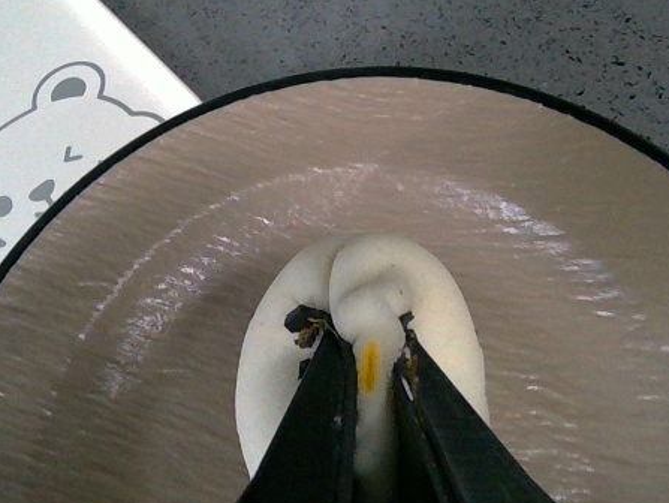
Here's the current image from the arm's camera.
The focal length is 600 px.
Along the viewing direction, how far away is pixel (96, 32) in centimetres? around 28cm
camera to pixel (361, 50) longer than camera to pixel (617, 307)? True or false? true
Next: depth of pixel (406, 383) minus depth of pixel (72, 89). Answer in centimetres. around -19cm
